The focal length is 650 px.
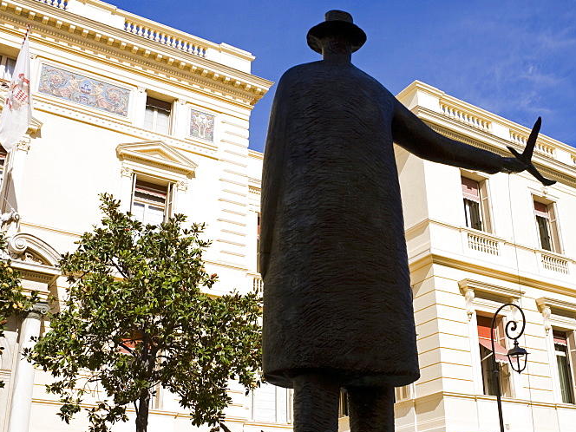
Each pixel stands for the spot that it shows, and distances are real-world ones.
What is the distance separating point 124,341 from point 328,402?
418 inches

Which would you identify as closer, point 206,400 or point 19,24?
point 206,400

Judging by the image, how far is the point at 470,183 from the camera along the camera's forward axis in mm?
22112

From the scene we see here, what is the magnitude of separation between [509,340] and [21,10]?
16834 mm

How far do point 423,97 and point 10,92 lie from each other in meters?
12.6

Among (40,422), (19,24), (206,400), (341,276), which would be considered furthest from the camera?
(19,24)

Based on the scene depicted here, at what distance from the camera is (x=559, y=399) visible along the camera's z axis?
19.3m

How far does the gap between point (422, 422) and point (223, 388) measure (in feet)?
27.4

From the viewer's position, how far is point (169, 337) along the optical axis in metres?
11.3

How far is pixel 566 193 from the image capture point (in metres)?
23.8

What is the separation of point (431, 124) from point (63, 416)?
47.3 ft

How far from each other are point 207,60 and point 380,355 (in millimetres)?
18877

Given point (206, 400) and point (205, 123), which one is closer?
point (206, 400)

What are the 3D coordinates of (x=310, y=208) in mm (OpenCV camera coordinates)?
(94, -31, 2729)

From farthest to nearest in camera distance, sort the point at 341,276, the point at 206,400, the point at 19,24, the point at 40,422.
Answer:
the point at 19,24 → the point at 40,422 → the point at 206,400 → the point at 341,276

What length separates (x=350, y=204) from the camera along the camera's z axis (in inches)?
107

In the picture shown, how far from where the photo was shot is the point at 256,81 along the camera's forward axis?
21.1 meters

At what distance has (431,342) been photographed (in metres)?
18.3

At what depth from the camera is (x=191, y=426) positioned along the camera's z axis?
1595cm

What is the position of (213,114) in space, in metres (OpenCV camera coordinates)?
(-2.28, -3.15, 20.42)

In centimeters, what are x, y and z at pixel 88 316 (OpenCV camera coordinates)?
(-343, 173, 1133)

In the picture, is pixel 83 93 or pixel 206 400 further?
pixel 83 93

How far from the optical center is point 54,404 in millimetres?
14932
